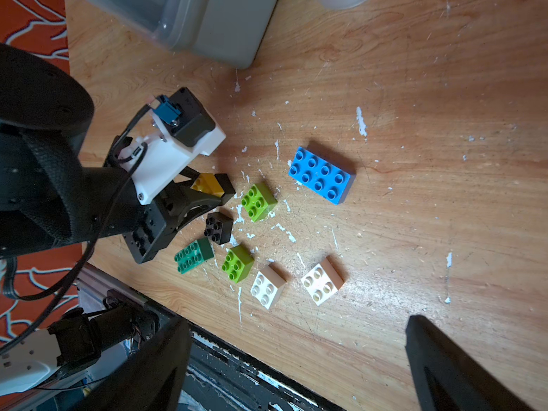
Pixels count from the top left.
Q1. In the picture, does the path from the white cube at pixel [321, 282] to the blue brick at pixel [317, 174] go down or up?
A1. Up

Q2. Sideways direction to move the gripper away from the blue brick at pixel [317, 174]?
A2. Left

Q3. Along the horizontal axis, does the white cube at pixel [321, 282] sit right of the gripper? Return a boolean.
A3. True

